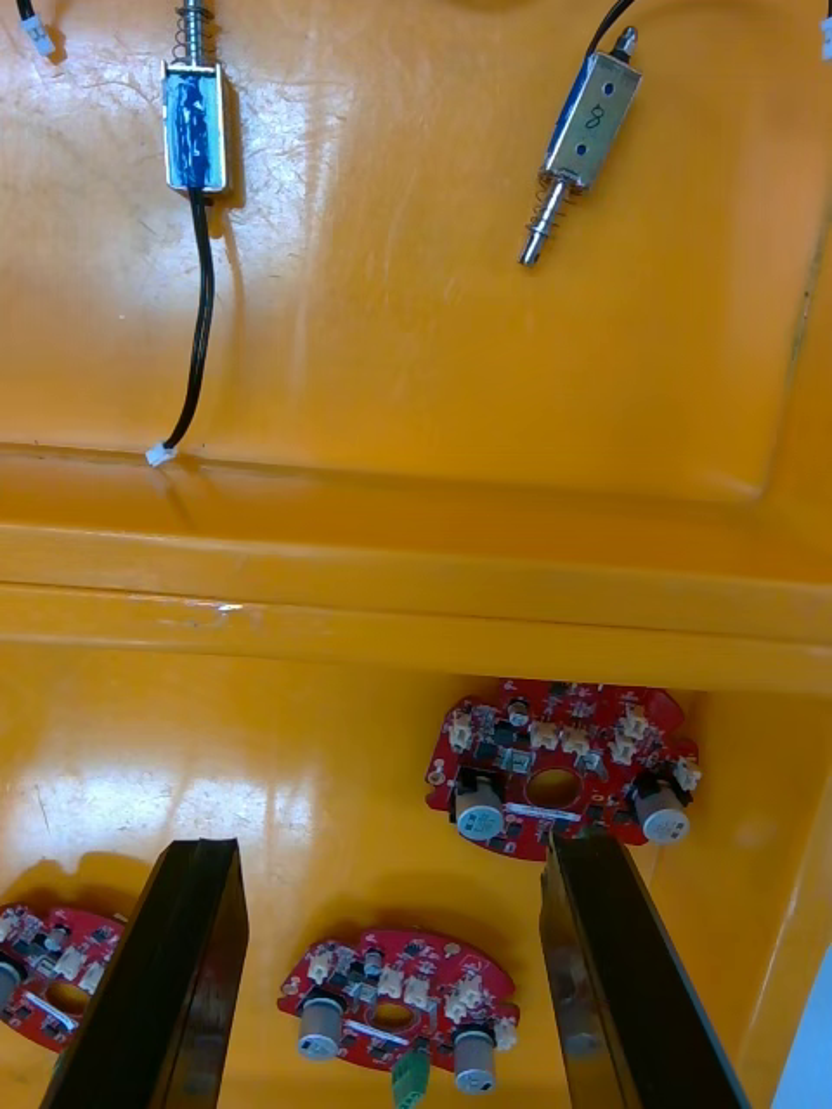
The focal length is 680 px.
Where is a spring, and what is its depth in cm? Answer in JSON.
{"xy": [195, 32], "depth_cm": 17.4}
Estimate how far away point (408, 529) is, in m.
0.17
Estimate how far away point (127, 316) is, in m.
0.20
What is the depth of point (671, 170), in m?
0.20
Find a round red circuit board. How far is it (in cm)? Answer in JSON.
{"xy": [441, 988], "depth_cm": 25.7}
